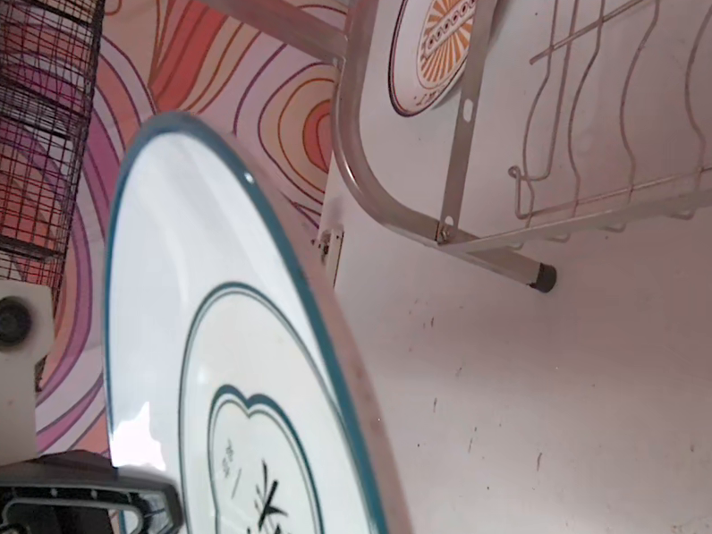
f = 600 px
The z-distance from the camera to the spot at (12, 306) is 27 cm.
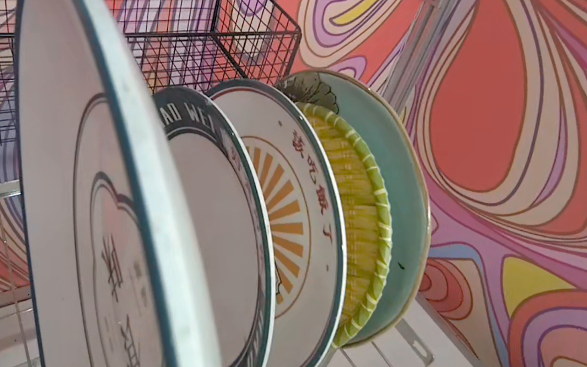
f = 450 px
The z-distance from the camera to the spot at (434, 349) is 78 cm.
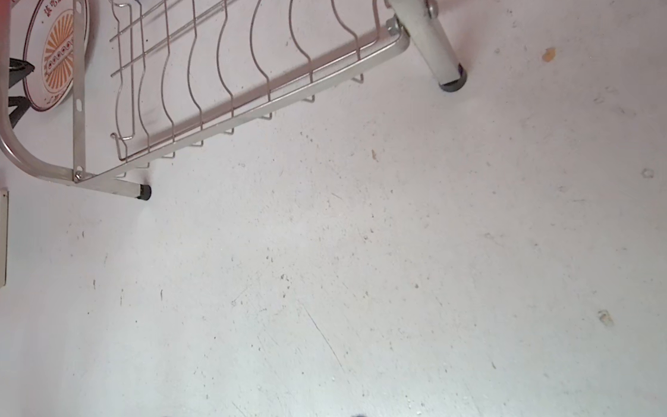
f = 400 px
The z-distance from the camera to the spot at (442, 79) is 26 cm.
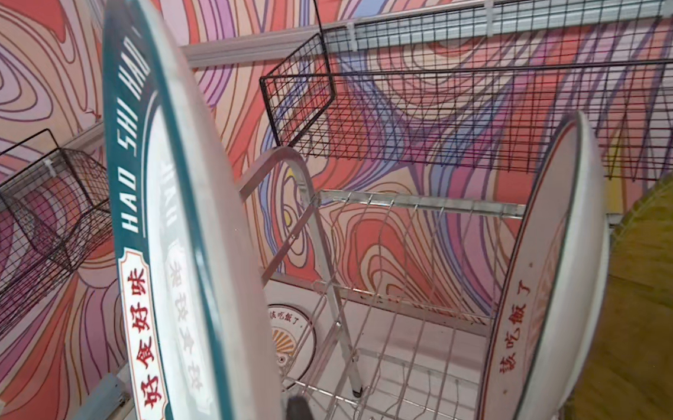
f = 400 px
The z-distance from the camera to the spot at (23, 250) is 58 cm.
